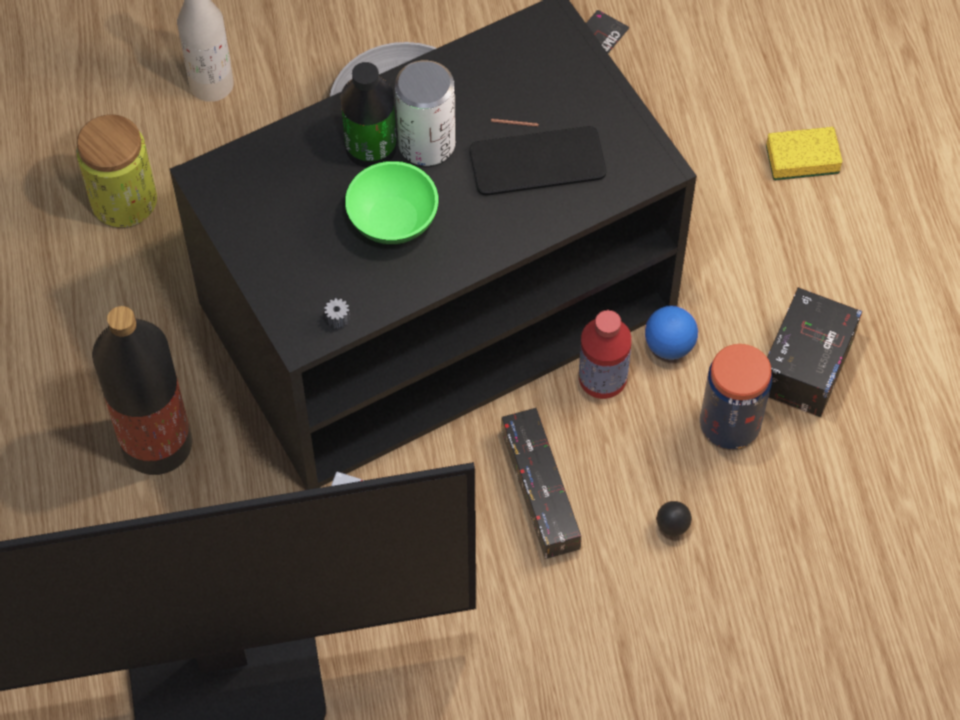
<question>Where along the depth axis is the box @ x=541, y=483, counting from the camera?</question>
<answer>2.69 m</answer>
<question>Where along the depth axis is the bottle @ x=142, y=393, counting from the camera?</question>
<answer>2.55 m</answer>
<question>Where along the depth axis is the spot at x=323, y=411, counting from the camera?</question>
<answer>2.60 m</answer>
